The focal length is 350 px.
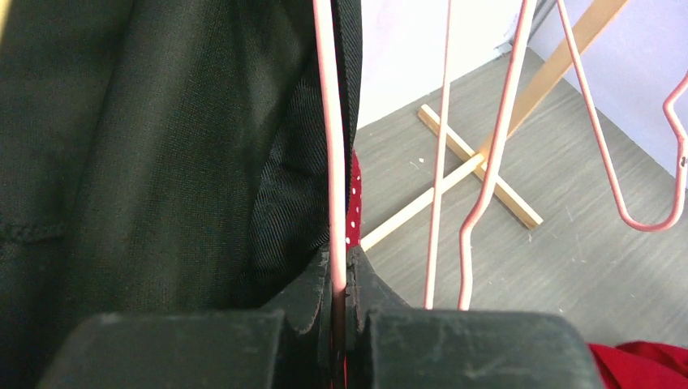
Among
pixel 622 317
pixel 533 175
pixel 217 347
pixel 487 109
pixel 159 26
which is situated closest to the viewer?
pixel 217 347

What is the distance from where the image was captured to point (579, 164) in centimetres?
62.8

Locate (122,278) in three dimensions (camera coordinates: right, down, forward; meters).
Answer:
(-0.081, 0.030, 0.127)

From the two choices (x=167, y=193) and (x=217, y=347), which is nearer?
(x=217, y=347)

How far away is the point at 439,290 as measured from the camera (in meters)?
0.501

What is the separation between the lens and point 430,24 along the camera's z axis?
1.705ft

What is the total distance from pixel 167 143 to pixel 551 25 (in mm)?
828

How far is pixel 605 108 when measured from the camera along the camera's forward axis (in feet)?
2.271

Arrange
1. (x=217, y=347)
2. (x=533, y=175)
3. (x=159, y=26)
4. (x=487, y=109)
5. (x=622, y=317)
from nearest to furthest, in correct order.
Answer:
(x=217, y=347), (x=159, y=26), (x=622, y=317), (x=533, y=175), (x=487, y=109)

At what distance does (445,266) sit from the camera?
1.699 feet

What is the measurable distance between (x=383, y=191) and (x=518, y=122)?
8.44 inches

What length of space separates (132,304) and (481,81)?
2.344 feet

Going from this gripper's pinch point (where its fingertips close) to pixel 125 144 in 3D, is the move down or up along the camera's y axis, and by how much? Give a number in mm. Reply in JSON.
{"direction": "up", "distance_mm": 36}

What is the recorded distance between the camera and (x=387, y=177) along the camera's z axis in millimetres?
572

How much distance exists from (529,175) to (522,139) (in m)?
0.075

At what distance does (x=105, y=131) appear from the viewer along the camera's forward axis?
122mm

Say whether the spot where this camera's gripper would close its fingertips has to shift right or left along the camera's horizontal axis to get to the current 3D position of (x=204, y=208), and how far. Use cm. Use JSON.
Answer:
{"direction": "left", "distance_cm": 5.6}

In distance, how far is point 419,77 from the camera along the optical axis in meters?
0.632

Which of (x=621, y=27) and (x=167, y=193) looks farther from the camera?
(x=621, y=27)

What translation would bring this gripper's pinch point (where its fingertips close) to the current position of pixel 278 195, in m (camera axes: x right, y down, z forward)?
(-0.028, -0.018, 0.016)

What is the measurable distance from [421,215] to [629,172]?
415mm

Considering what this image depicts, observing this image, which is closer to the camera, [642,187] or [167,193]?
[167,193]

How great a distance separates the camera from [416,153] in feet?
1.961

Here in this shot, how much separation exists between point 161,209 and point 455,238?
0.476 m

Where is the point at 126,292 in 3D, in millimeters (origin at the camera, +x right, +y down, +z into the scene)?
(-80, 36, 128)

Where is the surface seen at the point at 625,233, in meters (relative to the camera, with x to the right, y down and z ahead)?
(0.469, 0.061, 0.575)

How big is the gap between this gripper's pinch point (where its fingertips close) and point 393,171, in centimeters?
44.1
